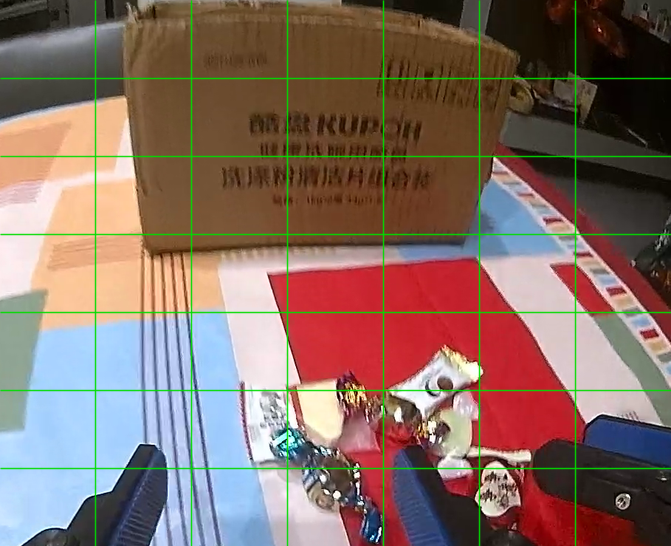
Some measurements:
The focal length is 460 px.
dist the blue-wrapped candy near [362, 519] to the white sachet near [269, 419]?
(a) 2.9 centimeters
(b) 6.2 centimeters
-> b
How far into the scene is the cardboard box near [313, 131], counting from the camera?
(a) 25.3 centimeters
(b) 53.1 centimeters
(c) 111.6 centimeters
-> a
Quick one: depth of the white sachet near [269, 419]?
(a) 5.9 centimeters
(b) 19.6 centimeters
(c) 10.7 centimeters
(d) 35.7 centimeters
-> b
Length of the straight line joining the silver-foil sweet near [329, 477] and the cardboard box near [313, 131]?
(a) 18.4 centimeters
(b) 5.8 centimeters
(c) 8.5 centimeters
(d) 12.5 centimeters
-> a
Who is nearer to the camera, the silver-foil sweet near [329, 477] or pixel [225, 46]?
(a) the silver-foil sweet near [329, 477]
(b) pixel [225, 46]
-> a
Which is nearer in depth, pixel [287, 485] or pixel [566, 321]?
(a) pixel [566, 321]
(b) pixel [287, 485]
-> b
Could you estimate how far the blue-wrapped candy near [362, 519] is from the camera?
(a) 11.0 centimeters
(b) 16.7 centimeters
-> b
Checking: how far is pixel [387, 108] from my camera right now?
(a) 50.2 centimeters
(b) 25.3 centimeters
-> b
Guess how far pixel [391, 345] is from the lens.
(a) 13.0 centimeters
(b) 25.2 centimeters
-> b
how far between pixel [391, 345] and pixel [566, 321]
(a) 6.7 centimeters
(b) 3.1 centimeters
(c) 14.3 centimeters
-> c
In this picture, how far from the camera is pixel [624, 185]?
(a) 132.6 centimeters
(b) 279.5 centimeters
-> b
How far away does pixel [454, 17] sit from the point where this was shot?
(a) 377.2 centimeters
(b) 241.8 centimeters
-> b
